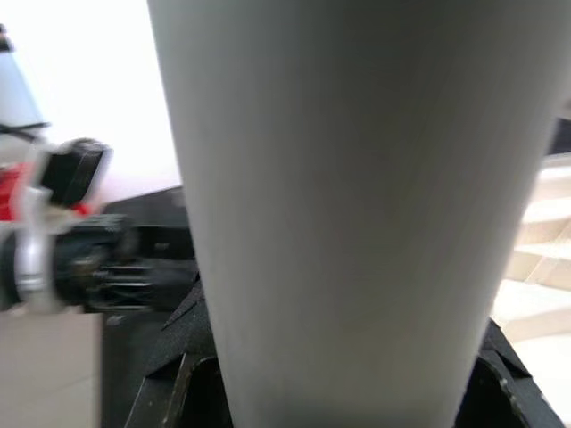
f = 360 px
Question: How far off is the leg at (348, 197) from whoever took this picture in cm?
Answer: 4.3 centimetres from the camera.

Question: Estimate how far from the lens the spot at (215, 17) is. (Unit: cm)
Answer: Roughly 3.8 centimetres from the viewpoint.

Question: Can you measure the leg at (348, 197) to the spot at (215, 17) in cm?
Answer: Just about 2.5 centimetres.

